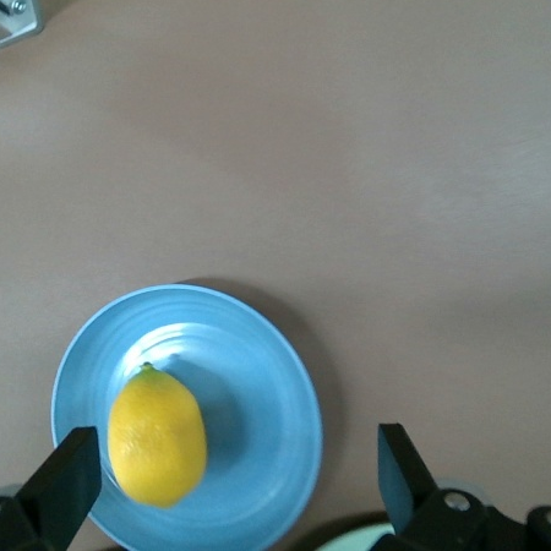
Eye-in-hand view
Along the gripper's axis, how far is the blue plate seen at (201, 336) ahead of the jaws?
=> 6.8 inches
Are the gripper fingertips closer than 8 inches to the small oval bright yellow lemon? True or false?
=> true
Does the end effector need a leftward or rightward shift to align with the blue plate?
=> left
